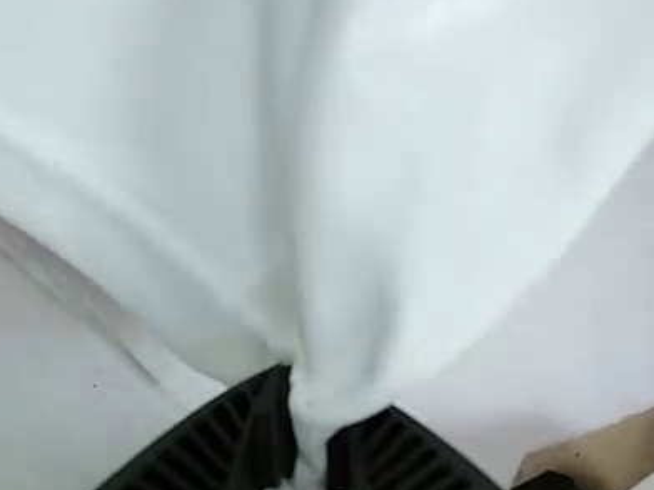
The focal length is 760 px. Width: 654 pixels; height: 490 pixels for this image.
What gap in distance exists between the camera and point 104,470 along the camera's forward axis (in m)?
0.205

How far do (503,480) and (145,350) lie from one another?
11.1cm

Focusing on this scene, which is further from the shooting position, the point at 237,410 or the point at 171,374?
the point at 171,374

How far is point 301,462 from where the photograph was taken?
12.8 centimetres

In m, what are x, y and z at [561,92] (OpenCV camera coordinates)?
(0.043, -0.028, 0.142)

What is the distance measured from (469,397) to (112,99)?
12.0cm

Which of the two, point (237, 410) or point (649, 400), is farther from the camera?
point (649, 400)

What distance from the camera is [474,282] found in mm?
142

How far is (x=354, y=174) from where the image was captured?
13.0cm

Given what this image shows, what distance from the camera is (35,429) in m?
0.196

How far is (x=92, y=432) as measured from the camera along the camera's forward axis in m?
0.198

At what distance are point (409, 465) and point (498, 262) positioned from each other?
0.052 metres

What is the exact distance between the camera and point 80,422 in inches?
7.71

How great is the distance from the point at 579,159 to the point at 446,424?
0.091 meters

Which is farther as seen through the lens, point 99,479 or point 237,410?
point 99,479

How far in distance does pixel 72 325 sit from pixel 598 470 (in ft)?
0.508

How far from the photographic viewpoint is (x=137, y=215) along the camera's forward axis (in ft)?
0.487

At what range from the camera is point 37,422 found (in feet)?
0.639

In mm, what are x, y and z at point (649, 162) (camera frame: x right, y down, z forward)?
(73, -19, 174)

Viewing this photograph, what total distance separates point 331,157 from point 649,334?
4.55 inches

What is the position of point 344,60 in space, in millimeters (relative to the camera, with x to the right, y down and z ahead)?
(3, -30, 126)
